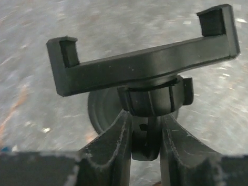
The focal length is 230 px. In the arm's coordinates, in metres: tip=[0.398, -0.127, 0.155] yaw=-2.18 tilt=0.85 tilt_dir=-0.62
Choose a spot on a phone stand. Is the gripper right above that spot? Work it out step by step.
Phone stand: at (146, 62)
Going straight down, the gripper lands at: (148, 110)
Gap right in the picture ≈ -0.001 m
Gap up in the picture ≈ 0.029 m
Picture right, in the arm's axes = (cos(yaw), sin(yaw)) = (cos(-2.18), sin(-2.18)) = (-0.572, -0.820)
Picture up, in the arm's axes = (-sin(yaw), cos(yaw)) = (0.820, -0.572)
Move = gap right × picture right + gap up × picture up = -0.001 × (-0.572, -0.820) + 0.029 × (0.820, -0.572) = (0.024, -0.016) m
Target = tip + move = (0.398, -0.127) + (0.024, -0.016) = (0.422, -0.143) m
Length of the move = √(0.024² + (-0.016)²) = 0.029 m
Lined up (within 0.02 m)? 0.029 ≥ 0.02, so no
